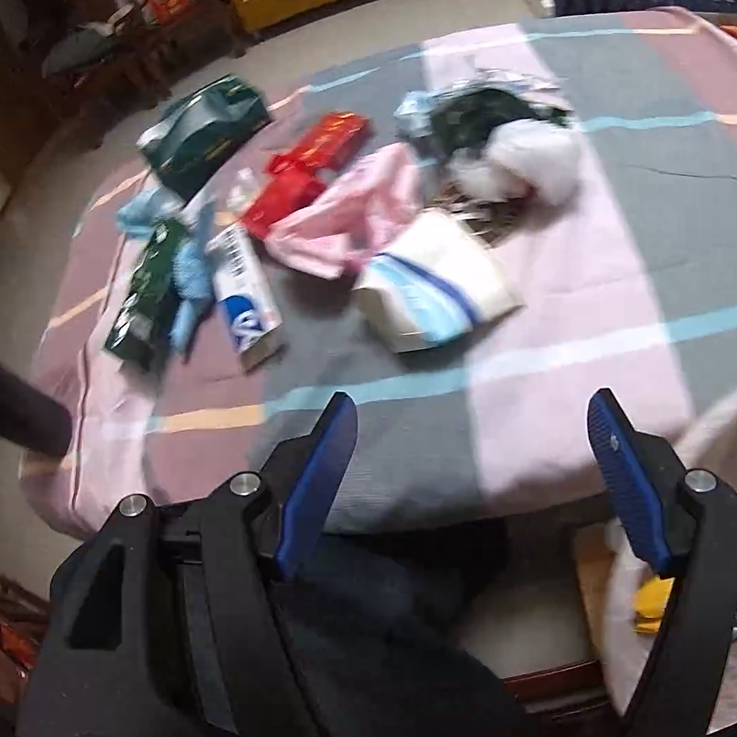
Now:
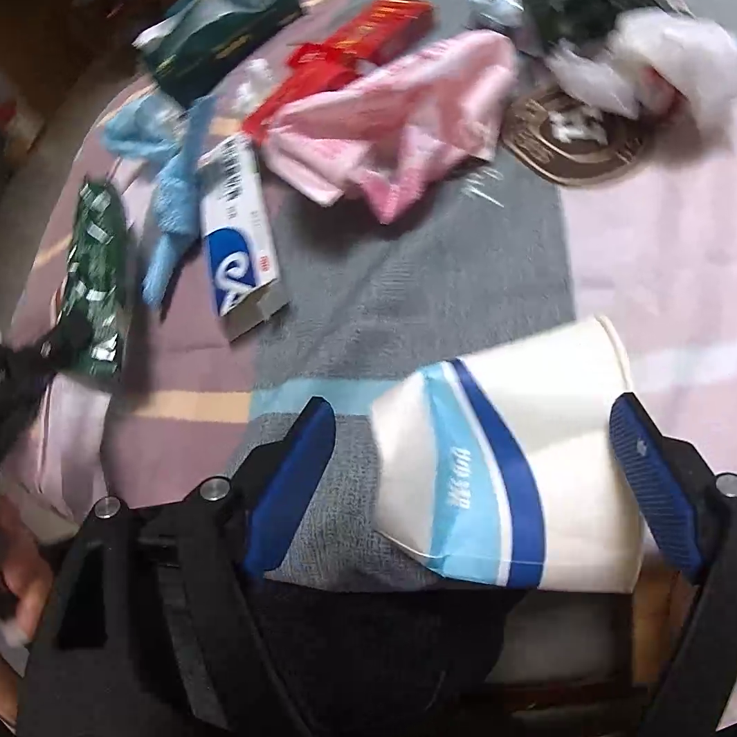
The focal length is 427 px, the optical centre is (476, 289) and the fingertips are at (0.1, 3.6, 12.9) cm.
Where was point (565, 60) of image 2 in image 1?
[456, 166]
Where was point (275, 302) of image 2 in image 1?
[278, 341]
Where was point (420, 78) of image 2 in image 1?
[366, 187]
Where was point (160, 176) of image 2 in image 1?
[180, 257]
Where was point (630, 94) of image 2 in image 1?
[498, 188]
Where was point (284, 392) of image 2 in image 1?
[287, 400]
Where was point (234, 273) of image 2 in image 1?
[247, 324]
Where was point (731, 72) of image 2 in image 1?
[571, 162]
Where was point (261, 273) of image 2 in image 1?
[269, 322]
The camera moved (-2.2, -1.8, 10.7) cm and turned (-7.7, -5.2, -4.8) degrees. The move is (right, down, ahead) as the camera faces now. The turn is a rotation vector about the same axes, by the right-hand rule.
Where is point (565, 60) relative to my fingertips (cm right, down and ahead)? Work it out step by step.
In image 1: (456, 166)
Lens distortion: too large to triangulate
Depth by eye ≈ 19.9 cm
Right of the camera ≈ 4.7 cm
Down from the camera ≈ -12.1 cm
From the fingertips = (right, down, depth) − fingertips = (4.7, -12.1, 19.9) − (0.1, 3.6, 12.9) = (4.6, -15.7, 7.0) cm
Would closing now pinch that exact spot? no
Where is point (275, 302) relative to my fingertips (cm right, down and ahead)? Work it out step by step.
In image 1: (278, 341)
Lens distortion: too large to triangulate
Depth by eye ≈ 18.5 cm
Right of the camera ≈ -9.4 cm
Down from the camera ≈ 0.6 cm
From the fingertips = (right, down, depth) − fingertips = (-9.4, 0.6, 18.5) − (0.1, 3.6, 12.9) = (-9.5, -3.0, 5.6) cm
Would closing now pinch that exact spot? no
